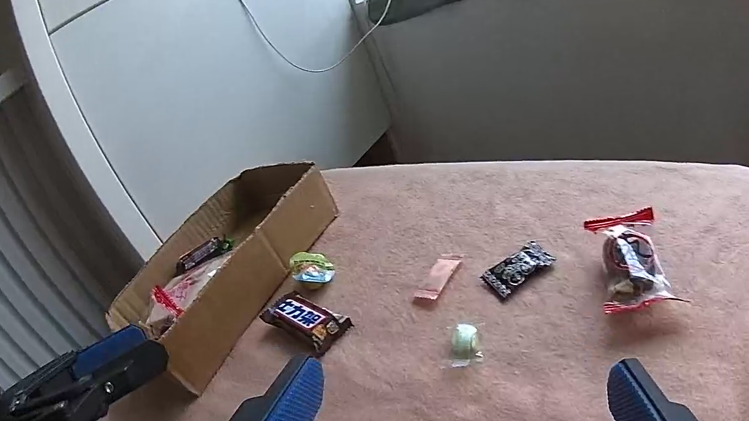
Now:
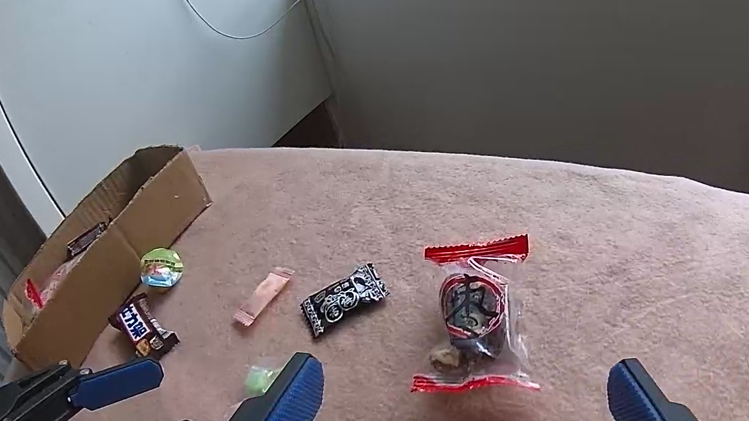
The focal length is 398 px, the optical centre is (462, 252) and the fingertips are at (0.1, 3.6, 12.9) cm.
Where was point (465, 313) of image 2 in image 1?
[630, 256]
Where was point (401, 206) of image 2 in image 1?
[538, 200]
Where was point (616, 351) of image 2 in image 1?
[724, 279]
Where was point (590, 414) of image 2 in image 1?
[719, 317]
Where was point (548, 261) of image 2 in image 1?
[662, 227]
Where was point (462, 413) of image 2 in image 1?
[637, 329]
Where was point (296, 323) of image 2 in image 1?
[479, 292]
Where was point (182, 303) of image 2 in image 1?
[343, 295]
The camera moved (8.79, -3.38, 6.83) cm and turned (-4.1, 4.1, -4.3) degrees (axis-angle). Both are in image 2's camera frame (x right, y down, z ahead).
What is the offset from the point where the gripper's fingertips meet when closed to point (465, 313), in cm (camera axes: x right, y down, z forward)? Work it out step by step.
In image 1: (630, 256)
Lens distortion: too large to triangulate
Depth by eye ≈ 17.4 cm
Right of the camera = (x - centre x) * depth / focal length = (465 - 462) * 17.4 / 398 = 0.1 cm
Down from the camera = (y - centre y) * depth / focal length = (313 - 252) * 17.4 / 398 = 2.7 cm
Offset = (right, down, depth) - fingertips = (0.1, 2.7, 17.4) - (0.1, 3.6, 12.9) = (0.0, -0.9, 4.5) cm
Between the fingers? no
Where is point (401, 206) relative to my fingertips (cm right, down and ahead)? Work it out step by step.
In image 1: (538, 200)
Lens distortion: small
Corrected for the turn = (538, 200) rotated by (4.1, -4.1, 4.3) degrees = (514, 176)
Parallax in x = 514 - 401 = 113 px
Pixels from centre = 514 - 462 = 52 px
Depth = (focal length * move right - pixels from centre * move ahead) / parallax = (398 * 8.79 - 52 * 6.83) / 113 = (3498.42 - 355.16) / 113 = 3143.26 / 113 = 27.8 cm
Right of the camera = (x - centre x) * depth / focal length = (401 - 462) * 27.8 / 398 = -4.3 cm
Down from the camera = (y - centre y) * depth / focal length = (206 - 252) * 27.8 / 398 = -3.2 cm
Offset = (right, down, depth) - fingertips = (-4.3, -3.2, 27.8) - (0.1, 3.6, 12.9) = (-4.4, -6.8, 14.9) cm
Between the fingers? no
